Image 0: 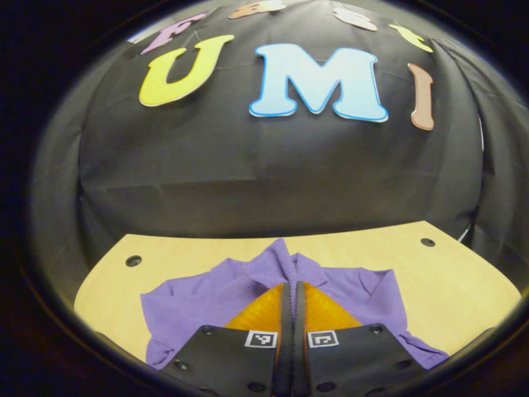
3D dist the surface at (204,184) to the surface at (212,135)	16 centimeters
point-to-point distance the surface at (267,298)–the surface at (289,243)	39 centimeters
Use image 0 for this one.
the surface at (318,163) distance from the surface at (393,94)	39 centimeters
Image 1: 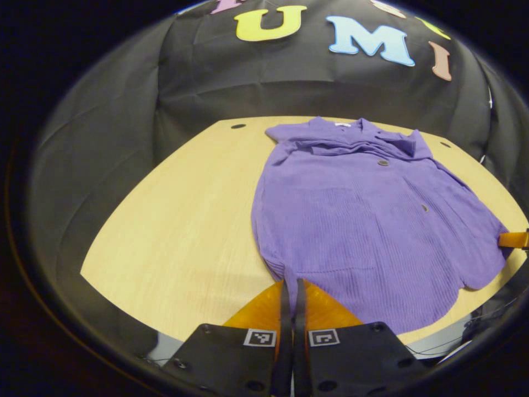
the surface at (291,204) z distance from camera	24 centimeters
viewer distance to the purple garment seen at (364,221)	20 centimeters
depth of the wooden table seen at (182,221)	25 centimeters
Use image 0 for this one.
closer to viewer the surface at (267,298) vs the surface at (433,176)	The surface at (267,298)
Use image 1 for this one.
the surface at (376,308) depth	11 centimeters
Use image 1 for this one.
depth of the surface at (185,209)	27 centimeters
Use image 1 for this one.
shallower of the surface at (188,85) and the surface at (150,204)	The surface at (150,204)
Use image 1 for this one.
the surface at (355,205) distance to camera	23 centimeters
